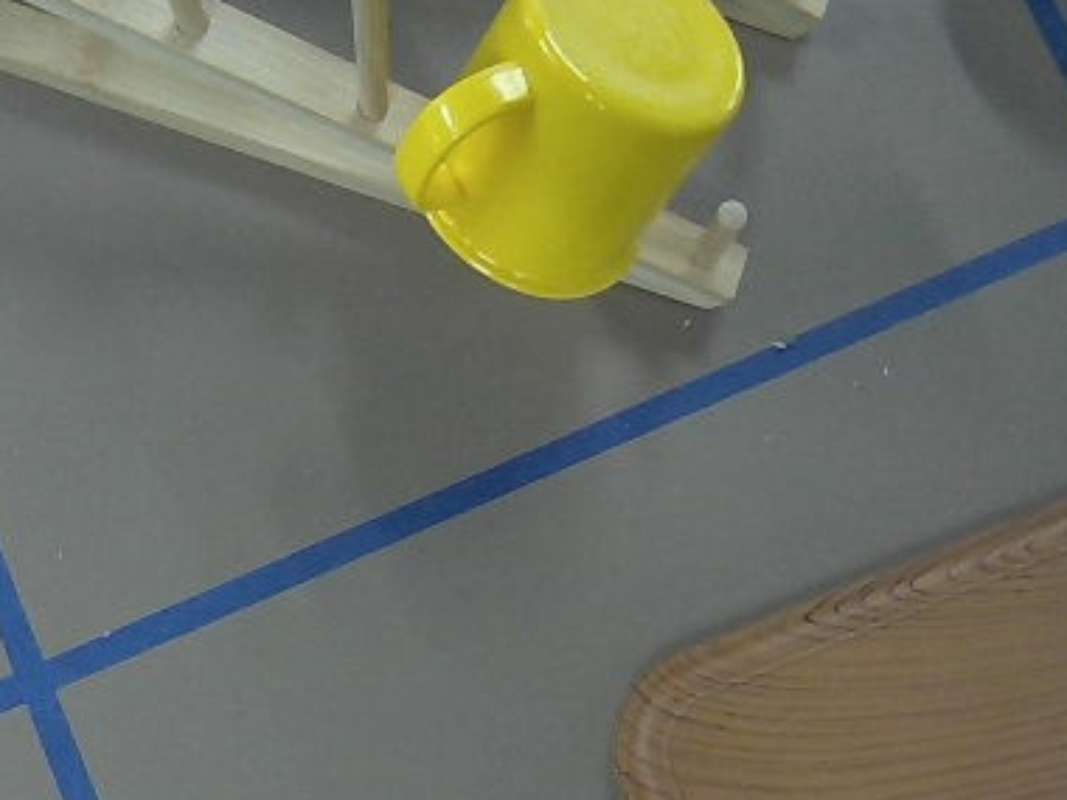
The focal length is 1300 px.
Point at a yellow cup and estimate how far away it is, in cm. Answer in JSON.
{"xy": [605, 77], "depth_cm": 31.8}
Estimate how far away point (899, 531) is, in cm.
41.8
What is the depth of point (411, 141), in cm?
33.1
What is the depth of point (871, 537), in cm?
41.7
